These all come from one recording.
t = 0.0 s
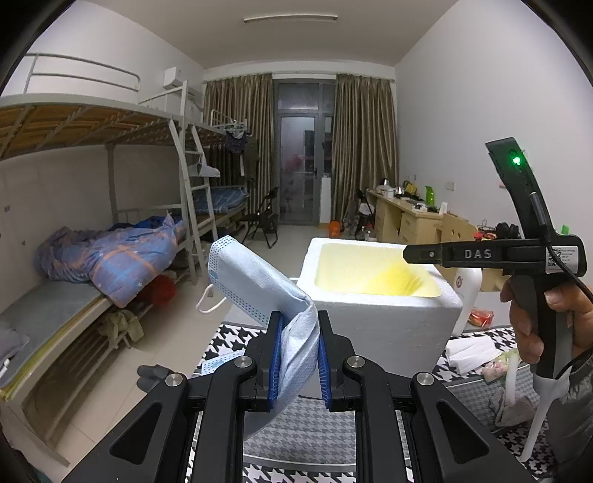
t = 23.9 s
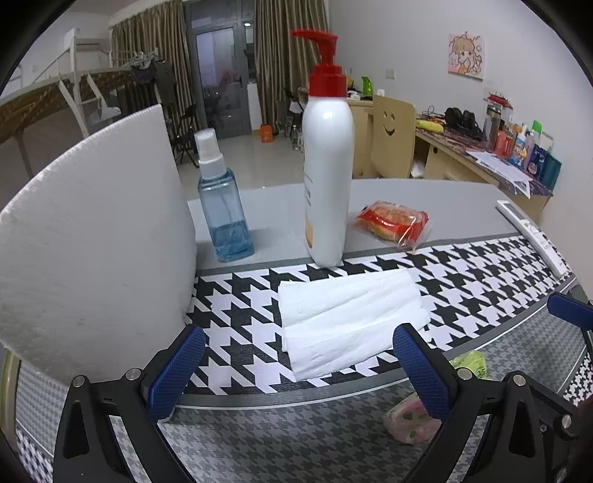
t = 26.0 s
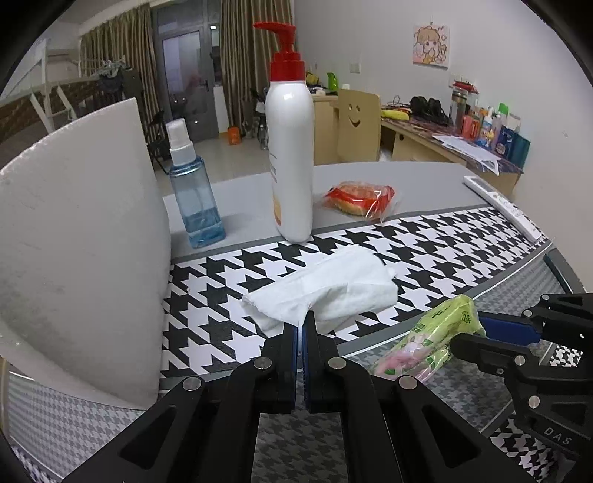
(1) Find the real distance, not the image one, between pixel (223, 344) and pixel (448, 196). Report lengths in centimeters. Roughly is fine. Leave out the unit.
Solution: 38
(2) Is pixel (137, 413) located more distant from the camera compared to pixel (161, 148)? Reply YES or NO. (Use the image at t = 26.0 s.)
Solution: NO.
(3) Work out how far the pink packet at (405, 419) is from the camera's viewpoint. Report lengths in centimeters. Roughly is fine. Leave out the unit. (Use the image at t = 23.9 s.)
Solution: 10
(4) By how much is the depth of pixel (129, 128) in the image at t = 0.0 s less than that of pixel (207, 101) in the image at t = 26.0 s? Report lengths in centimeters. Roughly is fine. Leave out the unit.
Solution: 140
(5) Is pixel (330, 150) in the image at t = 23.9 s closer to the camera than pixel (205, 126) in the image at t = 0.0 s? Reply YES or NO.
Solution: YES.
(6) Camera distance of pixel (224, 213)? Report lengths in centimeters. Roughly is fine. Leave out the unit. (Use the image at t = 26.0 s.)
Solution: 27
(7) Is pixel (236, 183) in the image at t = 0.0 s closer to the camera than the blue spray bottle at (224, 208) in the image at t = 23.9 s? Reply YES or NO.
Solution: NO.
